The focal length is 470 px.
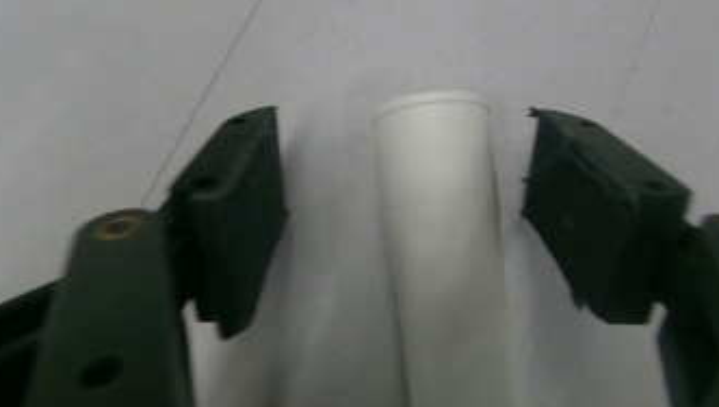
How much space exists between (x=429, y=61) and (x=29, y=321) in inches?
3.70

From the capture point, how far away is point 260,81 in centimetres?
11.3

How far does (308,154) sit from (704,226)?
0.256 ft

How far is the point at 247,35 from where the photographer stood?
4.53 inches

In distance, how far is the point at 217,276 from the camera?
73 millimetres

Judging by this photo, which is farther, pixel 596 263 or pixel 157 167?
pixel 157 167

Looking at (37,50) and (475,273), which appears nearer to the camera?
(475,273)

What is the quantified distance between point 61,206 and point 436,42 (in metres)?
0.096

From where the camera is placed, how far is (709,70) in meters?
0.114

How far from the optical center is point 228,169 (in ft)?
0.246

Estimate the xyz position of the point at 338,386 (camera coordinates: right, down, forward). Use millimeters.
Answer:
(-4, 40, 104)

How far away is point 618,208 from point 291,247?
0.068 meters

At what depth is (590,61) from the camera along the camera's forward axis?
0.114 metres

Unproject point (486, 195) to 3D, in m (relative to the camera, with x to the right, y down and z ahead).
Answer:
(0.024, -0.001, 0.089)

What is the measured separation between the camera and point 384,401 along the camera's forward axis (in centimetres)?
10.4

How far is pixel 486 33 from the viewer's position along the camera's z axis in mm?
115

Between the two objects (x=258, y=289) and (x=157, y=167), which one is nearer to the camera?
(x=258, y=289)

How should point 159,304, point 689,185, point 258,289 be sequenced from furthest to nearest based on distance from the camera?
point 689,185, point 258,289, point 159,304

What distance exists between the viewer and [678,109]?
0.112 meters

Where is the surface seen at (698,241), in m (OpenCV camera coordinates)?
(0.049, 0.005, 0.066)

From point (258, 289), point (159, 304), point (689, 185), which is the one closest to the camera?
point (159, 304)

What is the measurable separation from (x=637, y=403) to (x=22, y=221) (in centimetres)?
14.5

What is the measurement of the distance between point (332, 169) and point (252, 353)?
0.045 meters
